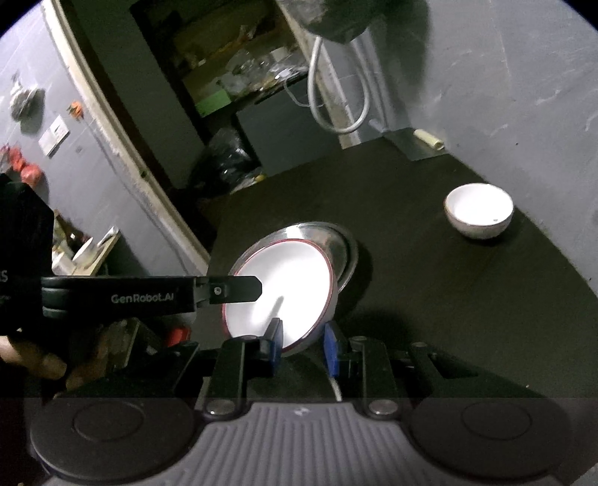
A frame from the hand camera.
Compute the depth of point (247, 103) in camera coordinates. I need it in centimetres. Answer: 169.1 cm from the camera.
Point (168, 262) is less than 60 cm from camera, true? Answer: no
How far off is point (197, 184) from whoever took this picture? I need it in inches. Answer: Around 68.0 in.
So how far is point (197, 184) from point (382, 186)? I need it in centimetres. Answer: That's roughly 158.1 cm.
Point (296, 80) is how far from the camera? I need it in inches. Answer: 40.7 in from the camera.
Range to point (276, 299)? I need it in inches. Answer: Roughly 7.5 in from the viewpoint.
